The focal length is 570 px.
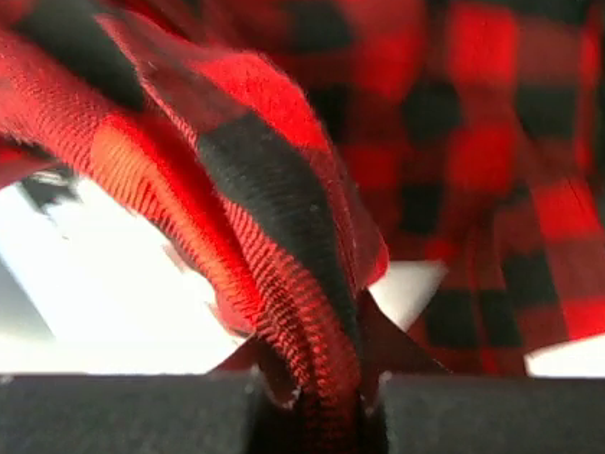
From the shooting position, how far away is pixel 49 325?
0.466 metres

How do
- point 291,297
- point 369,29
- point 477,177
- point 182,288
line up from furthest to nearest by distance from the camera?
1. point 182,288
2. point 477,177
3. point 369,29
4. point 291,297

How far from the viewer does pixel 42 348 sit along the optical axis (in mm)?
469

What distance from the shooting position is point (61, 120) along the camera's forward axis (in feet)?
0.349

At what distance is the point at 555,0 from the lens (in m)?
0.308

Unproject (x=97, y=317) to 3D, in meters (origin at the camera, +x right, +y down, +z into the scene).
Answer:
(-0.158, 0.070, 0.449)

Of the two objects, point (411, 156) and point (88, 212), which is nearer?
point (411, 156)

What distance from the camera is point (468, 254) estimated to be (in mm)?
351

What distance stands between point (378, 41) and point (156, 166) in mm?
224

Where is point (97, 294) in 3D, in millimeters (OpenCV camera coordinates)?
(-159, 52, 450)

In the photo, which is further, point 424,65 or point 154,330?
point 154,330

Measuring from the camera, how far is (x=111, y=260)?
447mm

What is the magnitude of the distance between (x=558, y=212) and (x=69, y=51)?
0.954ft

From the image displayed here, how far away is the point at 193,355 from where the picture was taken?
0.421 meters

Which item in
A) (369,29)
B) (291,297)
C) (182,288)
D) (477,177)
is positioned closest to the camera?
(291,297)

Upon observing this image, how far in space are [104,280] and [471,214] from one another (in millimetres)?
282

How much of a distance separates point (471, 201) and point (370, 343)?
0.267 metres

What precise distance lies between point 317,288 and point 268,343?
0.46 inches

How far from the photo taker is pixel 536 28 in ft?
1.031

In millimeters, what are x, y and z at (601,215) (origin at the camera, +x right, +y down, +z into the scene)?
(166, -6, 301)

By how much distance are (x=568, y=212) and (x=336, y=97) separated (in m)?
0.155

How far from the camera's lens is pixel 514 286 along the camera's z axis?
13.34 inches

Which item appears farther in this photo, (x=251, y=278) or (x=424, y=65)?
(x=424, y=65)
